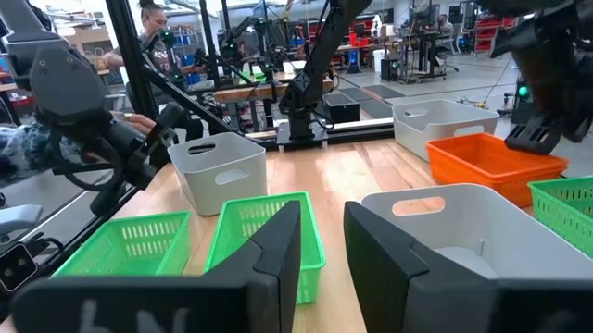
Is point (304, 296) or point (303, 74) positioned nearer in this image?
point (304, 296)

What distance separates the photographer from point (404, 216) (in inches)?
13.54

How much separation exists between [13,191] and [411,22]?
5.323 meters

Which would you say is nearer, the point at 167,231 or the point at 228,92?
the point at 167,231

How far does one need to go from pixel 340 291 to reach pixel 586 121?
1.271ft

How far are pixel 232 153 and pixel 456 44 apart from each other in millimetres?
5237

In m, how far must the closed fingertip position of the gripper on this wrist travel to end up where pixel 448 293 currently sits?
0.062

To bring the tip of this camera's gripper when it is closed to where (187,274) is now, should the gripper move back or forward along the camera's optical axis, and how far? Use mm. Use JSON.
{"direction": "forward", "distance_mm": 249}

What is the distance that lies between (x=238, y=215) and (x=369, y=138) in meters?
0.461

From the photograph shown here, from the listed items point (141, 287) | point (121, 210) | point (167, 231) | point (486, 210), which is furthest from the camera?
point (121, 210)

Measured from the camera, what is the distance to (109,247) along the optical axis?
0.370 meters

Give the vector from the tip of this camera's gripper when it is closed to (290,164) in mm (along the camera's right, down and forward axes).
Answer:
(-23, -22, 554)

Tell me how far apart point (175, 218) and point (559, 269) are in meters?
0.395

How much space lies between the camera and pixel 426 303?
5.4cm

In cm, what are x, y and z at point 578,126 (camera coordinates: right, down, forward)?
(37.0, -5.1, 38.8)

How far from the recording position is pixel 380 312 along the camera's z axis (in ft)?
0.242

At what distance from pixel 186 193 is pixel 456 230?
1.378 feet

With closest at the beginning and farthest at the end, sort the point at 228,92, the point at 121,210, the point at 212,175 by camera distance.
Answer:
the point at 212,175, the point at 121,210, the point at 228,92

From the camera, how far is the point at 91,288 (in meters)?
0.033

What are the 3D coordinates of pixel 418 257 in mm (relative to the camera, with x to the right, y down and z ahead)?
(27, 21, 67)

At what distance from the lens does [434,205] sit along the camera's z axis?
0.441 m

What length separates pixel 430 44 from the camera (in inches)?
182.19

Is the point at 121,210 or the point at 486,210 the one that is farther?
the point at 121,210

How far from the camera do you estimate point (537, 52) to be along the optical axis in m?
0.367

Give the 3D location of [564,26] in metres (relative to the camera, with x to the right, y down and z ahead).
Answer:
(0.314, -0.163, 0.347)

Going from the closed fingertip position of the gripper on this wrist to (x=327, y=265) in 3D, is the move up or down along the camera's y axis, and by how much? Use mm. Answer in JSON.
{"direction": "down", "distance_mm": 97}

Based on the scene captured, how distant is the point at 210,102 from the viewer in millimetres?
1978
